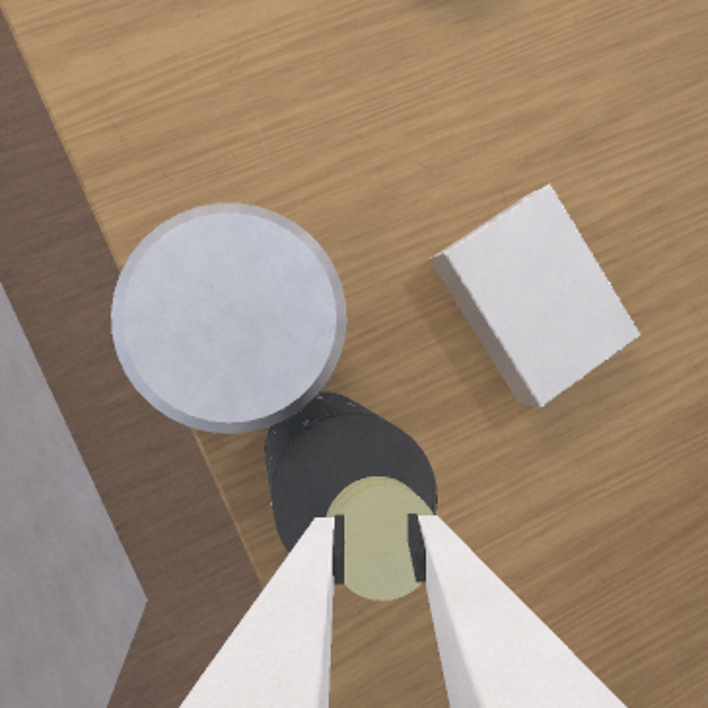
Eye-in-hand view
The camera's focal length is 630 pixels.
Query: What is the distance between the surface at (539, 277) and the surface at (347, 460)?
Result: 6.2 inches.
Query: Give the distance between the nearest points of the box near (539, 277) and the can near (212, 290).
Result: 2.6 inches.
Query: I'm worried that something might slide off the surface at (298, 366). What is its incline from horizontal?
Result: 0°.
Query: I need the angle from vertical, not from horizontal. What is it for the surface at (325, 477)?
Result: 27°.
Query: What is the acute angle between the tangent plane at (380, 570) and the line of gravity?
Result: 90°.
